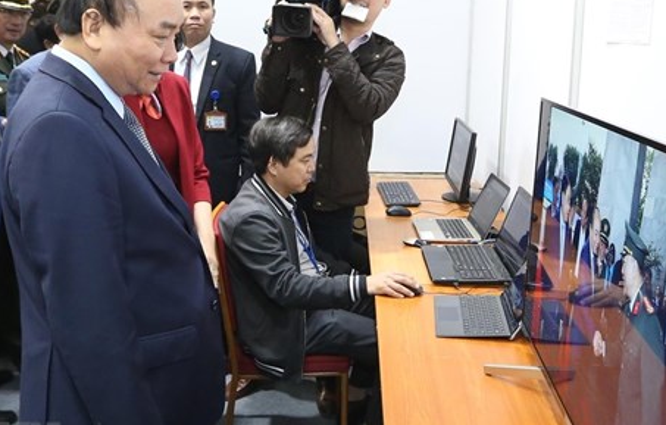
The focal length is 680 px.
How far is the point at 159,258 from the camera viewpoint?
122cm

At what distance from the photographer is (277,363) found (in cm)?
216

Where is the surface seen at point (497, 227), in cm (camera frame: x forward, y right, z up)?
(270, 66, -6)

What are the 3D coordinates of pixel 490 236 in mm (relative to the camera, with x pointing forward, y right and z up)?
(2565, 595, -88)

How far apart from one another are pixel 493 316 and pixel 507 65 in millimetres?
1462

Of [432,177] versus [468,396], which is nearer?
[468,396]

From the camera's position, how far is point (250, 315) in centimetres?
214

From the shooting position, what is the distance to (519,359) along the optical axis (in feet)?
5.28

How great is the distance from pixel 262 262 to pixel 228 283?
15 cm

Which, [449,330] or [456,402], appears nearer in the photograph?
[456,402]

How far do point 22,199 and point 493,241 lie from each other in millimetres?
1786

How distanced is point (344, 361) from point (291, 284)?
371 mm

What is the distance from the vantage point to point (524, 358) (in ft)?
5.31

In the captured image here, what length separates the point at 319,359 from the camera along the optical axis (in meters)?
2.23

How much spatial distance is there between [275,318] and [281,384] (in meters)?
0.89

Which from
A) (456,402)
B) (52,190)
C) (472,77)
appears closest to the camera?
(52,190)

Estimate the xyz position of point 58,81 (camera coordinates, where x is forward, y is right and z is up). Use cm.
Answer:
(111, -45, 21)

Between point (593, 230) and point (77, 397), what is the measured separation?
905 mm

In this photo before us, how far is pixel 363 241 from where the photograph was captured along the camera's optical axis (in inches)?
125

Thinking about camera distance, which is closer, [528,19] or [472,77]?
[528,19]

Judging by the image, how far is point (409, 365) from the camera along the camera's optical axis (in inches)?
61.8

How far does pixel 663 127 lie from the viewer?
143cm

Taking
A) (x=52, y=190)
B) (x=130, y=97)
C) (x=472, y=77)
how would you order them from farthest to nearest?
1. (x=472, y=77)
2. (x=130, y=97)
3. (x=52, y=190)
